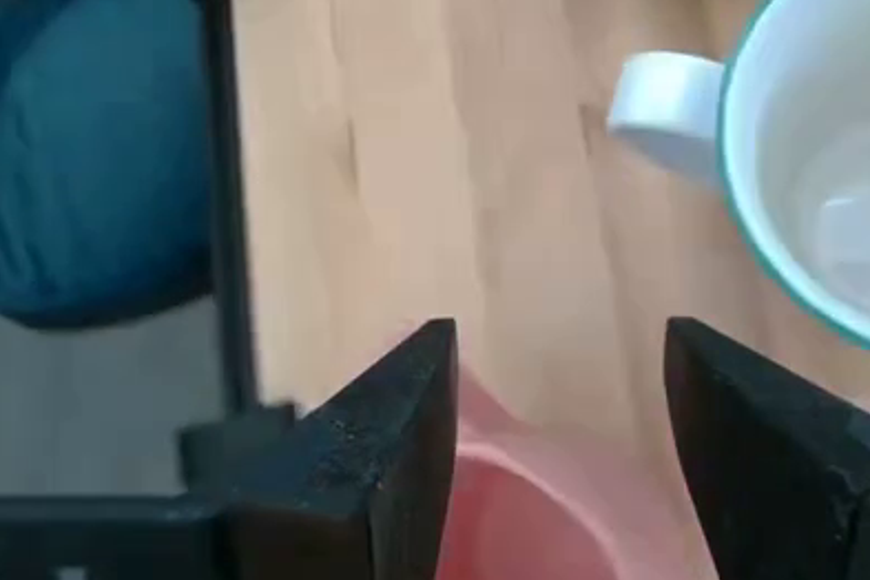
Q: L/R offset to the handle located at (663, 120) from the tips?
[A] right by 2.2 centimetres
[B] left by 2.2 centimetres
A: [A] right by 2.2 centimetres
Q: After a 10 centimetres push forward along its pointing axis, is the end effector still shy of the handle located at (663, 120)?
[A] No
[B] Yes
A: [A] No
